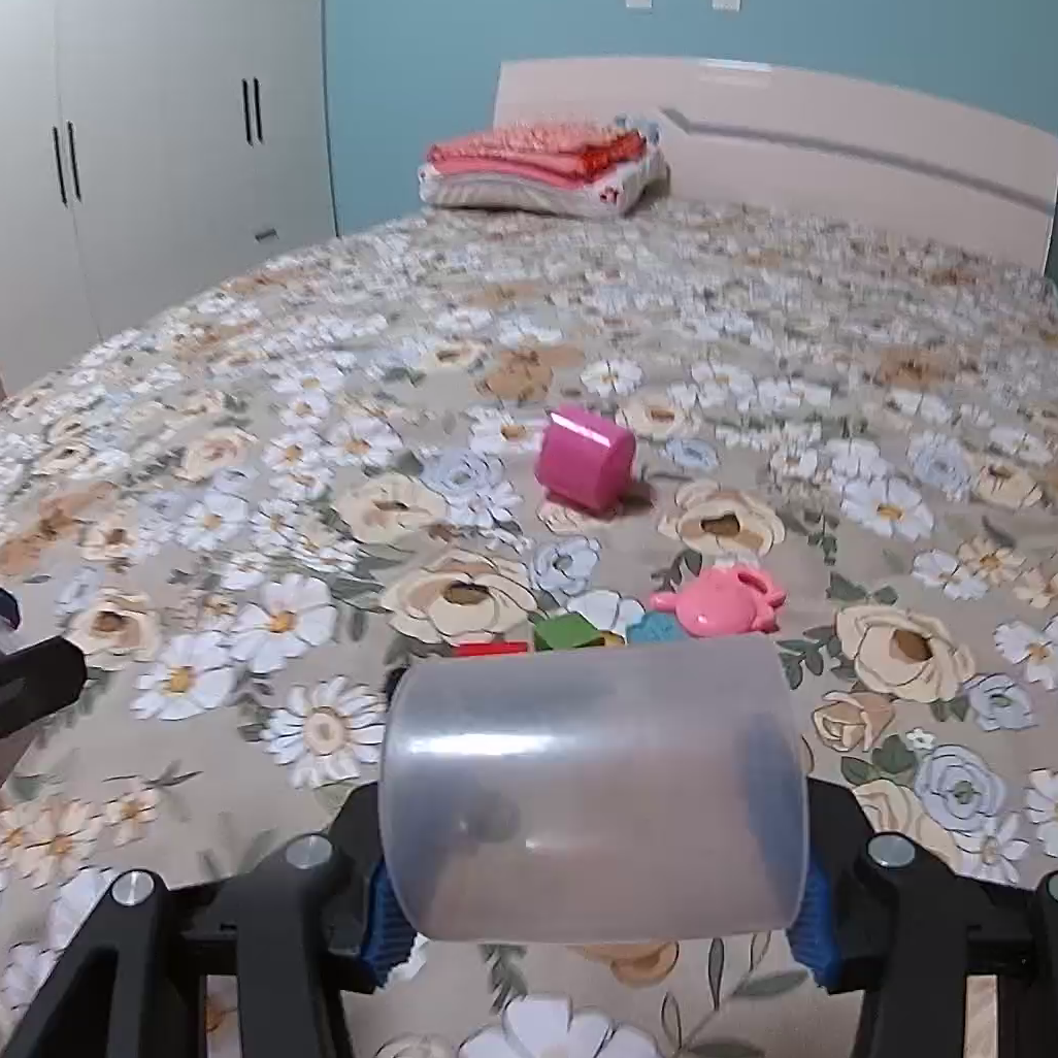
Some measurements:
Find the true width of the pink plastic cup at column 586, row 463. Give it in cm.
6.7
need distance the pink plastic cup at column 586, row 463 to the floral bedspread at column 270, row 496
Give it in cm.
26.4
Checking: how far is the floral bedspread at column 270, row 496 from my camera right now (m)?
0.463
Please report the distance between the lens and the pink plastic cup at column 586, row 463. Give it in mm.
433
